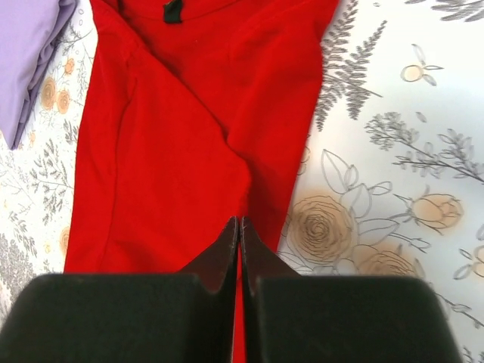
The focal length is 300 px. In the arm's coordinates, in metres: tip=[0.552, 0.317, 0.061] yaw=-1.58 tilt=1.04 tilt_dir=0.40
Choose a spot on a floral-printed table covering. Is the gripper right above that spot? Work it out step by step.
Floral-printed table covering: at (389, 196)
Spot straight below the gripper: (272, 219)
Error right in the picture ≈ 0.063 m
Error up in the picture ≈ 0.014 m
Picture right, in the arm's axes = (cos(yaw), sin(yaw)) = (cos(-1.58), sin(-1.58)) = (-0.009, -1.000)
Picture up, in the arm's axes = (-sin(yaw), cos(yaw)) = (1.000, -0.009)
Move = error right · picture right + error up · picture up = 0.063 · (-0.009, -1.000) + 0.014 · (1.000, -0.009) = (0.013, -0.063) m
Target = tip + move = (0.552, 0.317) + (0.013, -0.063) = (0.565, 0.254) m
Length of the move = √(0.013² + (-0.063)²) = 0.064 m
Lined up (within 0.02 m)? 0.064 ≥ 0.02, so no
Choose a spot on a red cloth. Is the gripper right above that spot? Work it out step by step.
Red cloth: at (199, 109)
Spot straight below the gripper: (272, 219)
Error right in the picture ≈ -0.055 m
Error up in the picture ≈ 0.073 m
Picture right, in the arm's axes = (cos(yaw), sin(yaw)) = (cos(-1.58), sin(-1.58)) = (-0.009, -1.000)
Picture up, in the arm's axes = (-sin(yaw), cos(yaw)) = (1.000, -0.009)
Move = error right · picture right + error up · picture up = -0.055 · (-0.009, -1.000) + 0.073 · (1.000, -0.009) = (0.073, 0.054) m
Target = tip + move = (0.552, 0.317) + (0.073, 0.054) = (0.625, 0.371) m
Length of the move = √(0.073² + 0.054²) = 0.091 m
Lined up (within 0.02 m)? 0.091 ≥ 0.02, so no
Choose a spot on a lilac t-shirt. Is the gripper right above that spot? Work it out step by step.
Lilac t-shirt: at (31, 23)
Spot straight below the gripper: (272, 219)
Error right in the picture ≈ -0.290 m
Error up in the picture ≈ 0.206 m
Picture right, in the arm's axes = (cos(yaw), sin(yaw)) = (cos(-1.58), sin(-1.58)) = (-0.009, -1.000)
Picture up, in the arm's axes = (-sin(yaw), cos(yaw)) = (1.000, -0.009)
Move = error right · picture right + error up · picture up = -0.290 · (-0.009, -1.000) + 0.206 · (1.000, -0.009) = (0.209, 0.288) m
Target = tip + move = (0.552, 0.317) + (0.209, 0.288) = (0.761, 0.605) m
Length of the move = √(0.209² + 0.288²) = 0.356 m
Lined up (within 0.02 m)? 0.356 ≥ 0.02, so no
